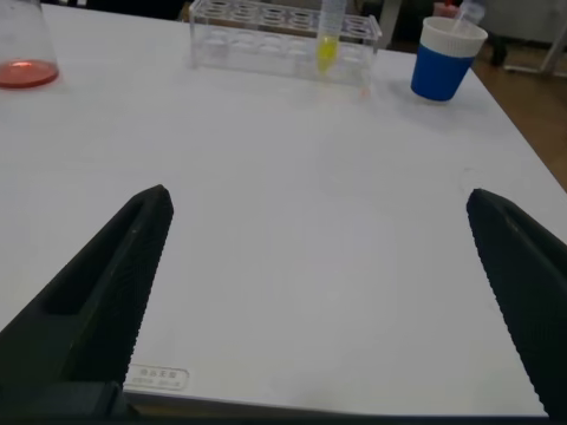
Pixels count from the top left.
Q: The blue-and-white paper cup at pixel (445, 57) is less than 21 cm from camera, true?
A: No.
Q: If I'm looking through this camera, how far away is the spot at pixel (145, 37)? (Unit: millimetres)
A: Depth: 571 mm.
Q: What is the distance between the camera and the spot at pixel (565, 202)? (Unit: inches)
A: Depth: 15.0 in.
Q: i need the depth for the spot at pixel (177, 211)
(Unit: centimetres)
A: Around 31.5 cm.
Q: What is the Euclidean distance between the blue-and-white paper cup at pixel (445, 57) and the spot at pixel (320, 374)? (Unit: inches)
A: Around 15.9 in, point to point.
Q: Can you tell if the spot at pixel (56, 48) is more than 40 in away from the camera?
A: No.
